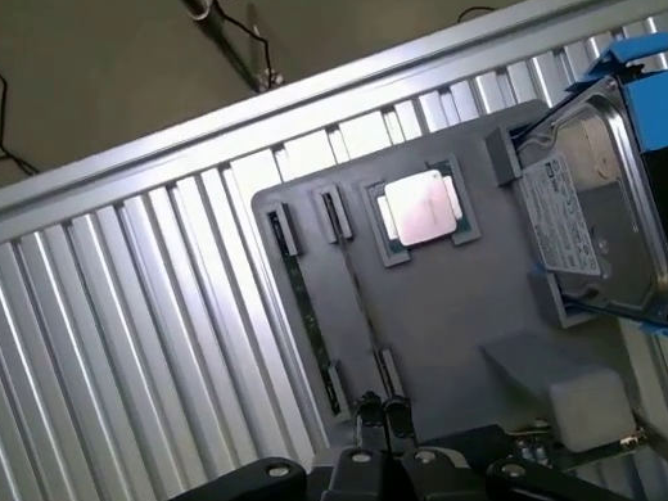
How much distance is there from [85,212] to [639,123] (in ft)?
1.11

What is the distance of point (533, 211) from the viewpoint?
29.7cm

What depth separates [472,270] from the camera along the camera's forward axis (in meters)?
0.33

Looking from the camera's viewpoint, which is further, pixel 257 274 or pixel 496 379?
pixel 257 274

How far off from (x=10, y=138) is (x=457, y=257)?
128.5 centimetres

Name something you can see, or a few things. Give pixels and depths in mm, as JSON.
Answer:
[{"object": "hard drive", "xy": [592, 206], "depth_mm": 220}, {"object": "ram", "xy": [305, 308], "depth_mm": 323}, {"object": "grey tray", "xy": [445, 328], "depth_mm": 331}, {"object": "processor", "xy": [421, 206], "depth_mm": 320}]

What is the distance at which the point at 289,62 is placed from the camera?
1.21 meters

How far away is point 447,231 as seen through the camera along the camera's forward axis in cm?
32.0

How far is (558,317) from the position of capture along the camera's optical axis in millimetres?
295

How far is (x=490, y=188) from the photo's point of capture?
33.0 centimetres

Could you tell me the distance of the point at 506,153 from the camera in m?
0.30

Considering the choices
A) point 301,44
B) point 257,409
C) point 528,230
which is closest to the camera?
point 528,230

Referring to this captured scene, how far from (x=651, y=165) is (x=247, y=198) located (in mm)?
243

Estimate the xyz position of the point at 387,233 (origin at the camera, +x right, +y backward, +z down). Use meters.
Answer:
(0.034, -0.324, -0.011)

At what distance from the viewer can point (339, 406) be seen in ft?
1.04

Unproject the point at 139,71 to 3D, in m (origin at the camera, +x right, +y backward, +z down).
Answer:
(-0.462, -1.216, -0.425)

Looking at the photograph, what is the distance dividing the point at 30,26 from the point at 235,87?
53.2cm

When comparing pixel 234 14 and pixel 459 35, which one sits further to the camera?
pixel 234 14
